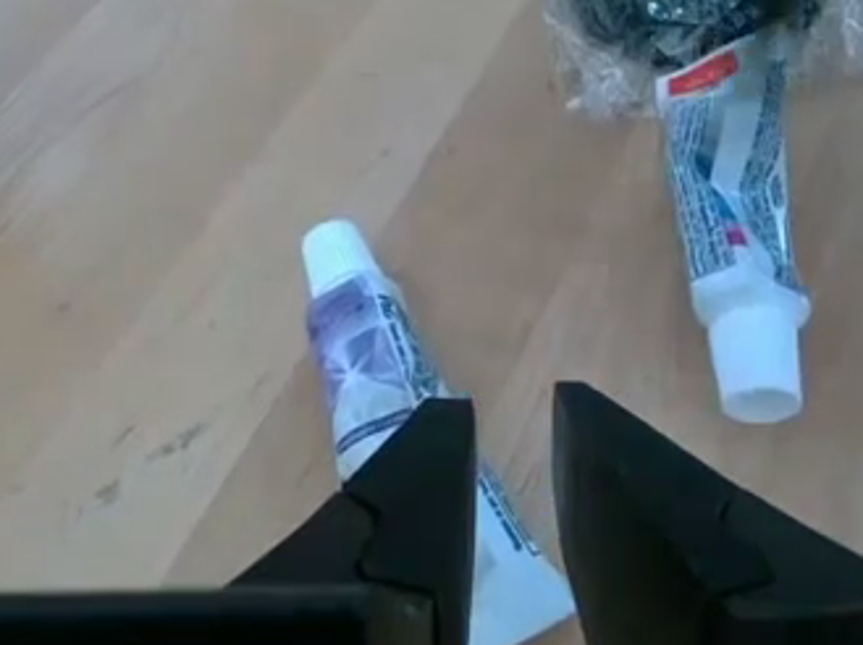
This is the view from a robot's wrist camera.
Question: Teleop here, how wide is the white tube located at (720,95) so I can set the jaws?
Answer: 0.023 m

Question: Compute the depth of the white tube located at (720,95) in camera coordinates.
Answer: 0.202 m

